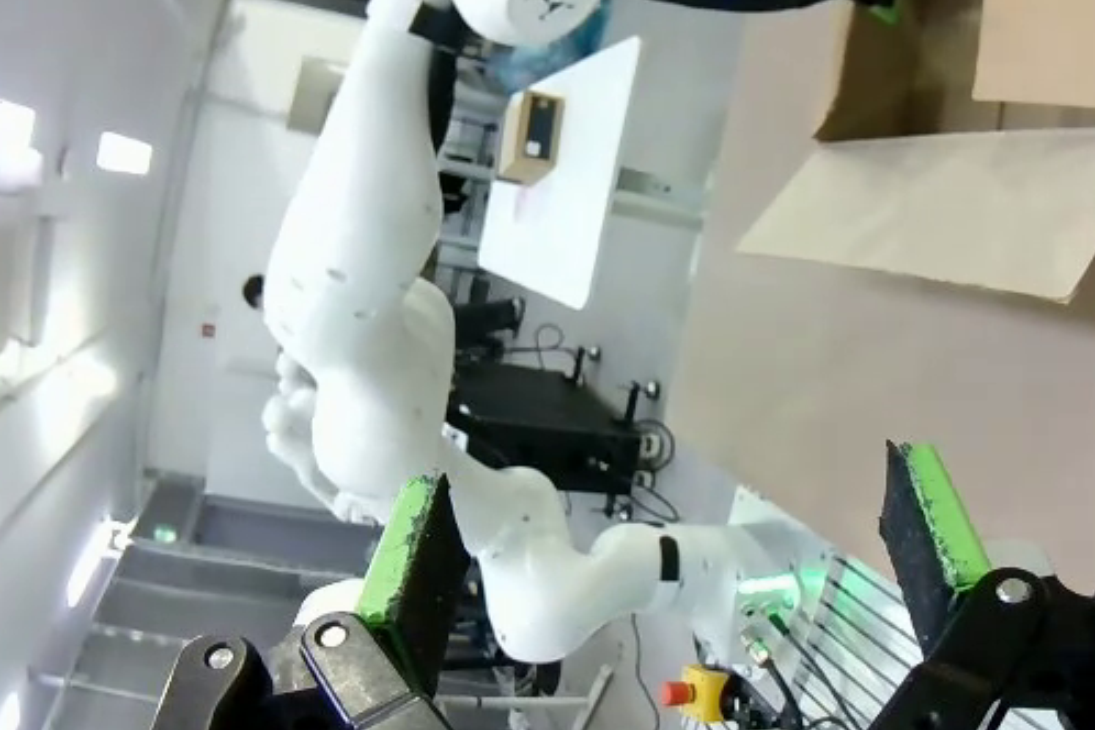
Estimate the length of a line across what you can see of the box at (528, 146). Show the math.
Real size ≈ 24.2 cm
Edge pixels: (522, 183), (538, 92)
Size in the image = √((538 − 522)² + (183 − 92)²) = 92 px
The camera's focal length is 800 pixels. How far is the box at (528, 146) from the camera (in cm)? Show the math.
Depth = focal length × real size ÷ size in the image = 800 × 24.2 ÷ 92 = 210.4 cm
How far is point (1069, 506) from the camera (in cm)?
49.0
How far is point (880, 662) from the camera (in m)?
0.793
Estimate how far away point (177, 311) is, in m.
5.672
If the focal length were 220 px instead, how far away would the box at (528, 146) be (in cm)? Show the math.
Depth = focal length × real size ÷ size in the image = 220 × 24.2 ÷ 92 = 57.9 cm
